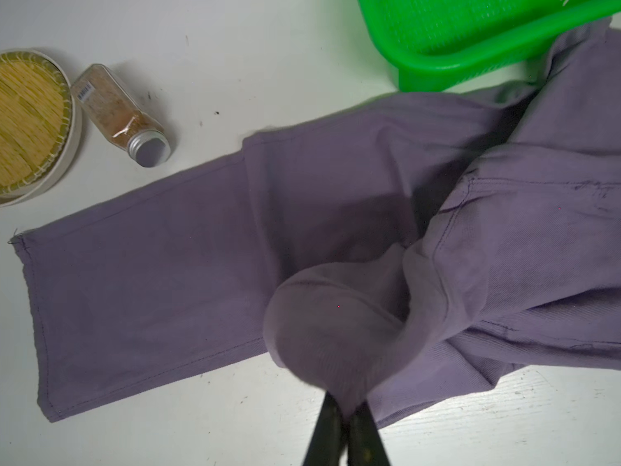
If you faced the camera, which of your ears, left or right, would be farther from the toppled spice jar?
Left
With the least rotation, the arm should get the toppled spice jar off the edge of the image. Should the camera yaw left or right?
Right
Is the left half of the image free of the round woven dish @ (12, 112)?
No
